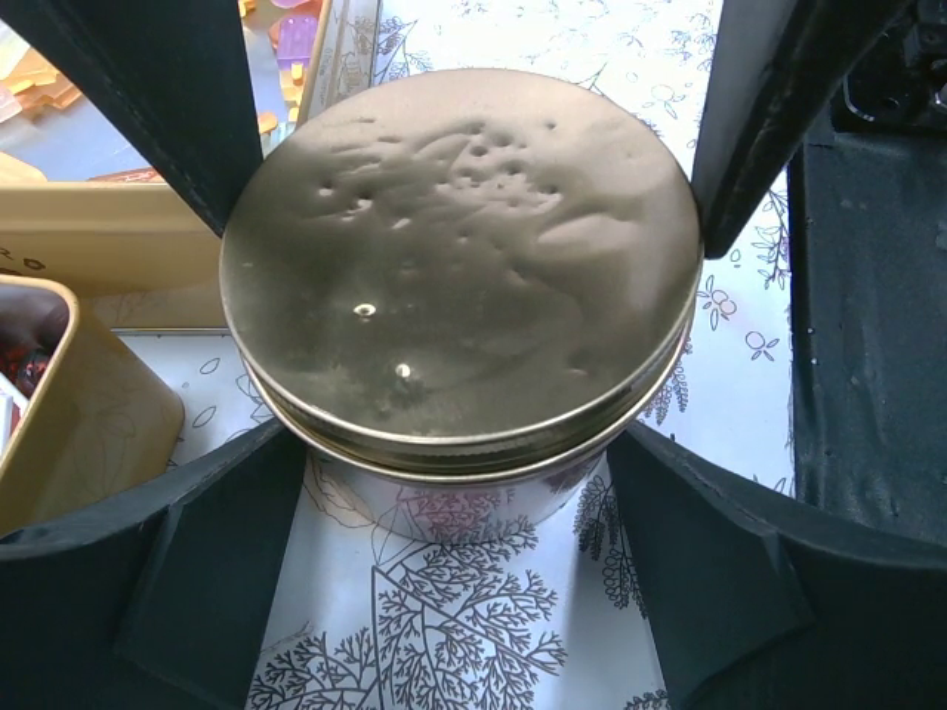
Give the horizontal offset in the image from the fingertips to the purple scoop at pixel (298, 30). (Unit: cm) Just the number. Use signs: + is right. -6.0
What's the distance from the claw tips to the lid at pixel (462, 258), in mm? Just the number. 67
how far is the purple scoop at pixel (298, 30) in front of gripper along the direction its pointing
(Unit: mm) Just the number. 148
